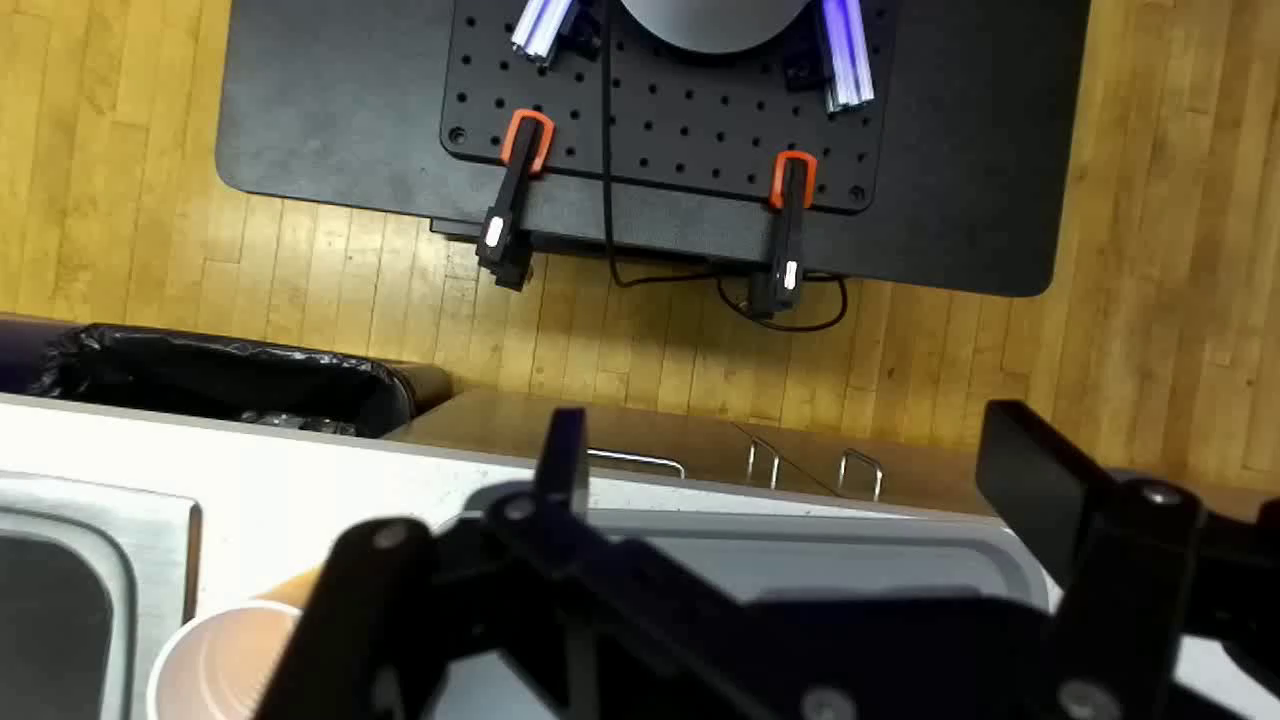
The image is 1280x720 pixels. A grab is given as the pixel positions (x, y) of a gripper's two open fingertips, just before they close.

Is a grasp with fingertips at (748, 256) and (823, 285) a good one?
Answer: Yes

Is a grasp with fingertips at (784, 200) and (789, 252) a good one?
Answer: No

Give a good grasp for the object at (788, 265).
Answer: [[762, 222], [812, 229]]

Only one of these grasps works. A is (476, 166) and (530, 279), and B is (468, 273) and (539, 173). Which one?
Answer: A

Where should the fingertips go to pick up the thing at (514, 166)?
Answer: [[489, 181], [540, 197]]

